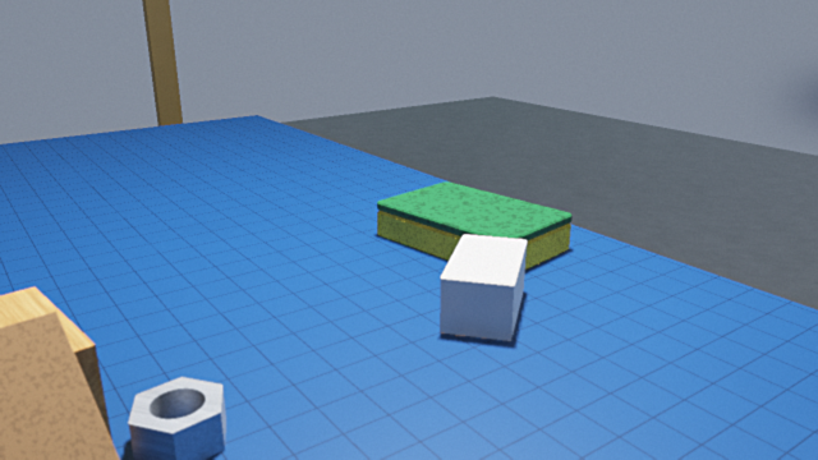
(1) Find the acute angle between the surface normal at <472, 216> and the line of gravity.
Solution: 0°
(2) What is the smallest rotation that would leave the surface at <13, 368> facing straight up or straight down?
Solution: 43°
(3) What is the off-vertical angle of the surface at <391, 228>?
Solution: 0°
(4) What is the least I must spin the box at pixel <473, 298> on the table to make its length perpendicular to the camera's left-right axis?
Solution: 15°
